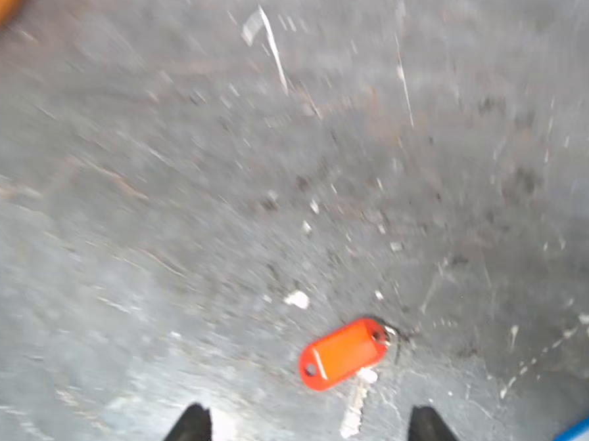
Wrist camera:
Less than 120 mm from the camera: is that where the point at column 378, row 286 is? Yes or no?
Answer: no
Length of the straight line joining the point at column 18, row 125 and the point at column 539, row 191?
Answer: ~392 mm
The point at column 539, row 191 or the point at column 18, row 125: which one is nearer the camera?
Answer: the point at column 539, row 191
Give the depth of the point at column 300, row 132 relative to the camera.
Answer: ~279 mm
